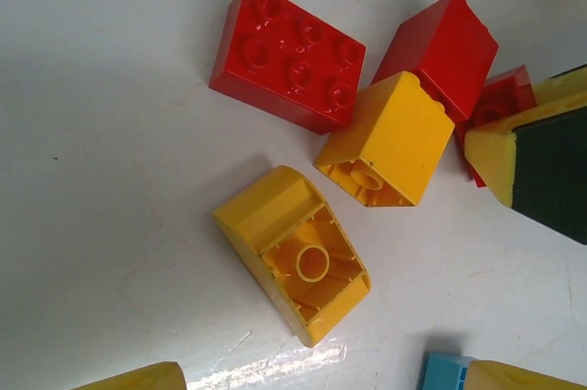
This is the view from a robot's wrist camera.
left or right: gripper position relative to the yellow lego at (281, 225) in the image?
Right.
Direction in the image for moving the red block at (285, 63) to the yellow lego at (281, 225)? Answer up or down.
Down.
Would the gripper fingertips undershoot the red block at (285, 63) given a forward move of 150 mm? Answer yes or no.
No.
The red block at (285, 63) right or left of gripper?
Left.
